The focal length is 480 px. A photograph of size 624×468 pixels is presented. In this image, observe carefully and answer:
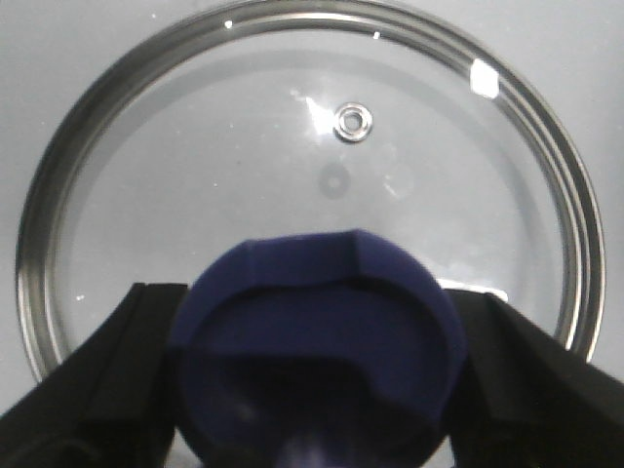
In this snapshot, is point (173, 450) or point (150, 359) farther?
point (173, 450)

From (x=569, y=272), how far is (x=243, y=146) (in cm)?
11.5

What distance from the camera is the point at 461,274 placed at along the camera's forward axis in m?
0.16

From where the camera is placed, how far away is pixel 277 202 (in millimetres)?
155

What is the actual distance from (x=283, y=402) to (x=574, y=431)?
44 mm

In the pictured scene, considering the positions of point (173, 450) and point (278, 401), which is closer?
point (278, 401)

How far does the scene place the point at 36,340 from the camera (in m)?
0.15

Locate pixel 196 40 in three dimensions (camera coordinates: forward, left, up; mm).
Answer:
(144, 35, 52)

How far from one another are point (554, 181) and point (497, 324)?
0.08 m

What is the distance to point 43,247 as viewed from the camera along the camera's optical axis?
0.483ft

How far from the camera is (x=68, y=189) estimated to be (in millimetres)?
148

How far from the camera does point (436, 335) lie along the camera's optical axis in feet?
0.26

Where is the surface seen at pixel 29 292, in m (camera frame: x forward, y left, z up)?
(0.148, 0.087, -0.024)

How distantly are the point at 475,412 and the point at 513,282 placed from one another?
0.09 meters

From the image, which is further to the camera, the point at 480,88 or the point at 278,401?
the point at 480,88

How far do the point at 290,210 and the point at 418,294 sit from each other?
8.5cm

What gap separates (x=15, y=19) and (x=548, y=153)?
169 millimetres

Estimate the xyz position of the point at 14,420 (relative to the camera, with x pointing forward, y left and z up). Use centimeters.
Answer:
(6.9, 4.3, -3.0)

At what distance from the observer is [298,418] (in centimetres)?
7.8

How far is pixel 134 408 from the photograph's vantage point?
7.3 centimetres

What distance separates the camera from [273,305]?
0.247ft
